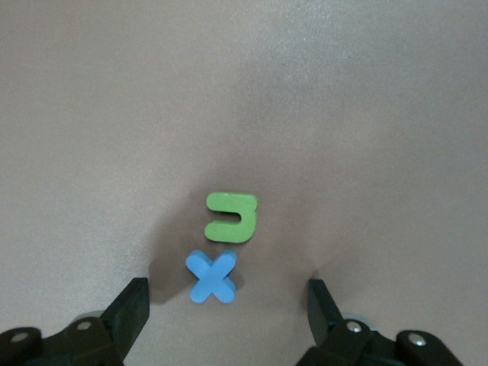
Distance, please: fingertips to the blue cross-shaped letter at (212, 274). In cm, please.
3.0
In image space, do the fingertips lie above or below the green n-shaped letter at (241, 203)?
Below
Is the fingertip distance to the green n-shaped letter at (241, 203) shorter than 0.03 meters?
No
